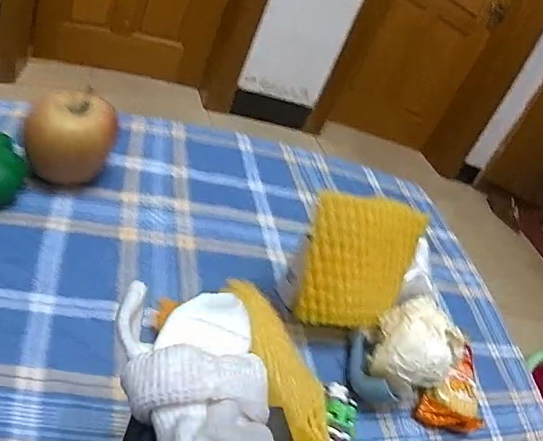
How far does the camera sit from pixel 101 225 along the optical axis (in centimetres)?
27.5

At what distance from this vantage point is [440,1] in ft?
6.21

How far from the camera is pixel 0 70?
1.45 meters

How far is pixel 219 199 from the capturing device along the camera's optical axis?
346 millimetres

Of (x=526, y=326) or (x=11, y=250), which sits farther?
(x=526, y=326)

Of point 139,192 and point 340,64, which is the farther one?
point 340,64

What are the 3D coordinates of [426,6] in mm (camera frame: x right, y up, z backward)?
(765, 1064, -1903)

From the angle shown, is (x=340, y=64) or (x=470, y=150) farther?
(x=470, y=150)

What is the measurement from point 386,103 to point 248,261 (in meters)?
2.15

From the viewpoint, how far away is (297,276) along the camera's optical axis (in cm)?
27.0

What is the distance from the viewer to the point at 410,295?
1.033 ft

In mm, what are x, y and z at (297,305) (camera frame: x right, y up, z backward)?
(15, -48, -250)

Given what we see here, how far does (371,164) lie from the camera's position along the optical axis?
2.03m

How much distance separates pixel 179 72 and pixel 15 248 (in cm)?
180.6

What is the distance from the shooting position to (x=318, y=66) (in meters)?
1.81

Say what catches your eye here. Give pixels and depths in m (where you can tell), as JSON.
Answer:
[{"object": "orange snack packet", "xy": [452, 398], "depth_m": 0.247}, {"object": "small green-and-white wrapper", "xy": [341, 410], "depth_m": 0.211}, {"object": "apple", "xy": [69, 137], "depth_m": 0.265}, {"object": "crumpled cream paper wad", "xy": [415, 344], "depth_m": 0.222}, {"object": "yellow bumpy sponge", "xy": [289, 366]}]

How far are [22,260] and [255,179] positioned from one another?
215 mm

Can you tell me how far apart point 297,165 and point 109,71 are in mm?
1672
